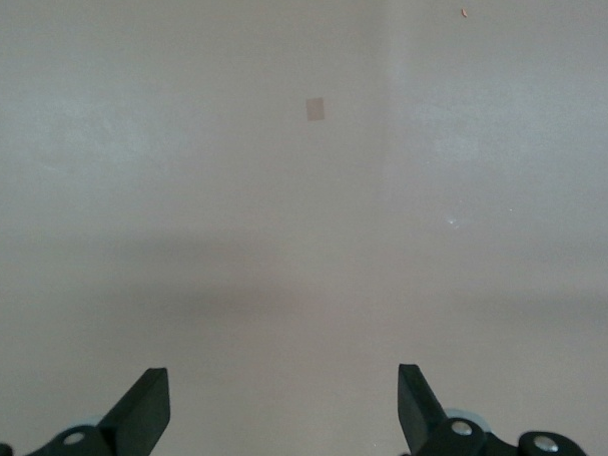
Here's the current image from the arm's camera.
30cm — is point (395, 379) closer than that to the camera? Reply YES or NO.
NO
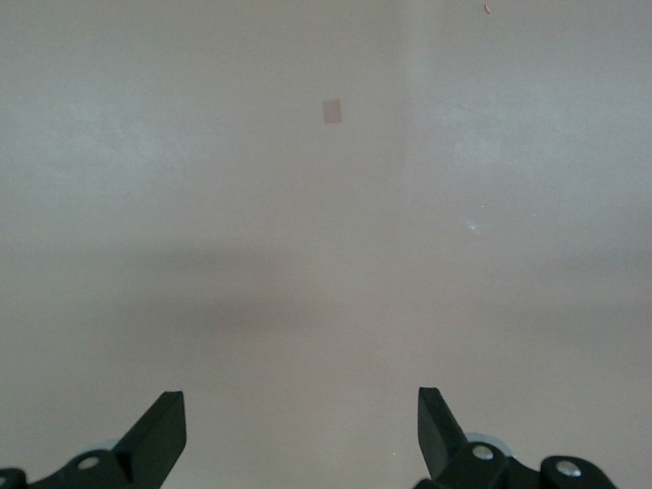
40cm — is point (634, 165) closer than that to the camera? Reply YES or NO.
NO
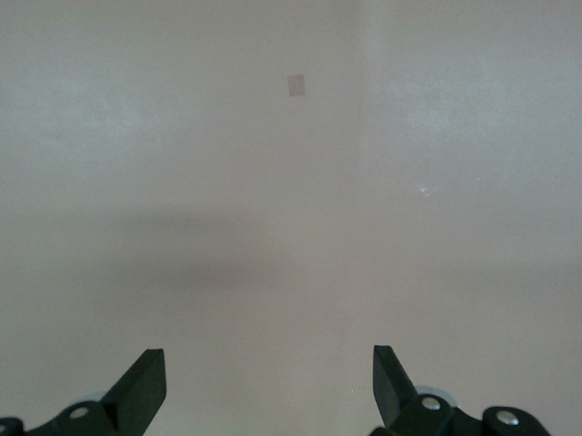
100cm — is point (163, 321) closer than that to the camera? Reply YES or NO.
YES
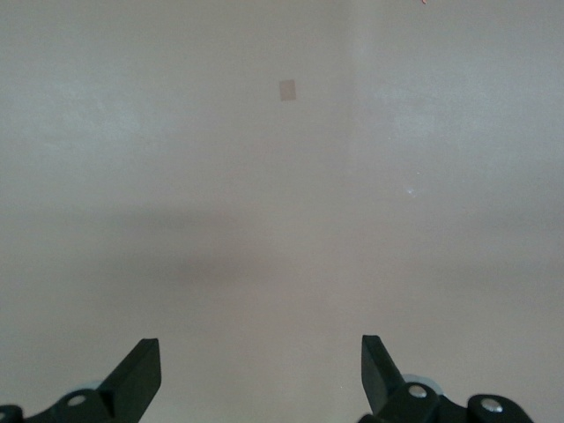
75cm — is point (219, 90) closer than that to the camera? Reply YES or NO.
YES
